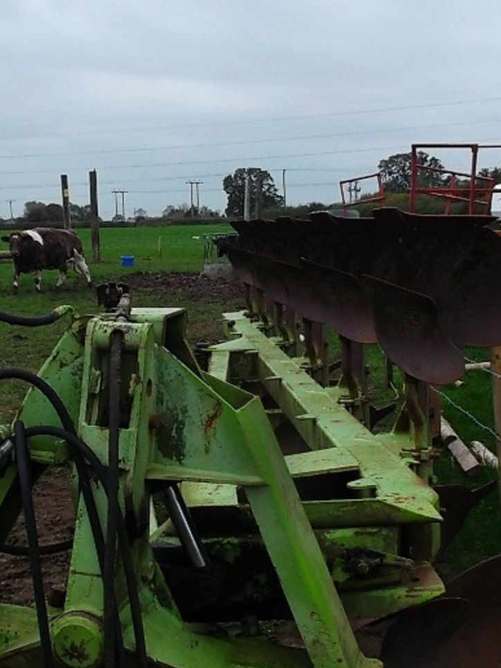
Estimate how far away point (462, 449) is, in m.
5.793
